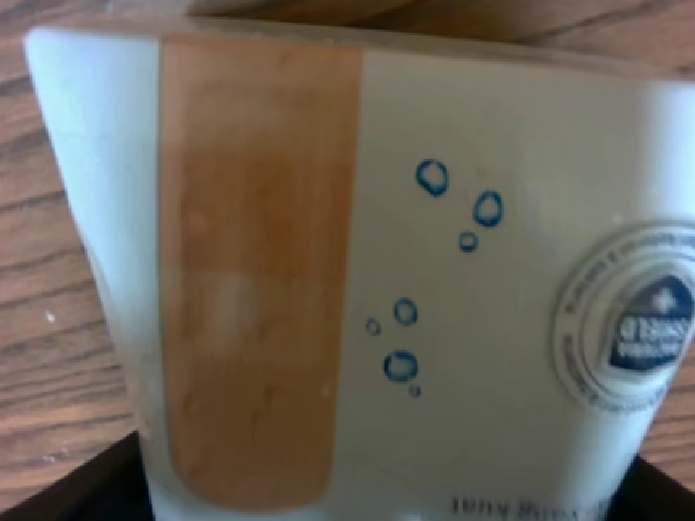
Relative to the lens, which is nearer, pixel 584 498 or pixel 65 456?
pixel 584 498

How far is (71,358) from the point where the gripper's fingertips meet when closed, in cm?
6.5

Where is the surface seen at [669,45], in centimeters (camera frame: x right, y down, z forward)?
(5.4, -3.6, 7.6)

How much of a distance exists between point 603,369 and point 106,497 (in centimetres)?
6.7

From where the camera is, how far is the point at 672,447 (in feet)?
0.39

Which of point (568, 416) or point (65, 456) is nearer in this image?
point (568, 416)

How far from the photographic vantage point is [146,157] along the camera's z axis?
4.9 cm

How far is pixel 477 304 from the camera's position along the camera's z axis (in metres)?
0.05

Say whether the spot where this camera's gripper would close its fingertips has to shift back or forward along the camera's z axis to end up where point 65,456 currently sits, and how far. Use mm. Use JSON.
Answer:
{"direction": "forward", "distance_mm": 22}

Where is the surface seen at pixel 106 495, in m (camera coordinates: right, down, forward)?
(-0.033, 0.033, 0.066)

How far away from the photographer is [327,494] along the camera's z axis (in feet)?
0.20

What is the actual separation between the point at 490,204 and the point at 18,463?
13.1 cm

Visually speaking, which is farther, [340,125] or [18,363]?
[18,363]

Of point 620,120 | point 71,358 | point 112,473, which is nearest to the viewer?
point 620,120

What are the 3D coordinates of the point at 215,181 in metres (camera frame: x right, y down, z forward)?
(-0.014, -0.008, 0.049)

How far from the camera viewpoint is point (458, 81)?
0.04 m

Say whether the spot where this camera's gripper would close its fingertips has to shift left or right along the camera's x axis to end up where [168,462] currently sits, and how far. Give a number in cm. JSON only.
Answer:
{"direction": "left", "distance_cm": 2.6}

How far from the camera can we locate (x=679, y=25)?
75 mm

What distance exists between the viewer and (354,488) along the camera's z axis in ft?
0.20

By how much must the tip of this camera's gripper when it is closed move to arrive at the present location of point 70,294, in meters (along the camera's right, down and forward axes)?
(-0.059, -0.028, 0.002)

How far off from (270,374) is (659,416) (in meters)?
0.11

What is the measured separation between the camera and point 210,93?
0.05 metres

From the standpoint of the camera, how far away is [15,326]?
100 millimetres

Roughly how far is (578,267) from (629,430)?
24 mm

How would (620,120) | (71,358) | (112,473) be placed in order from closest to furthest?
(620,120) < (112,473) < (71,358)

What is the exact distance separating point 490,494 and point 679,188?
0.140 ft

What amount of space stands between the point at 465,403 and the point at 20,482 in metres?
0.12
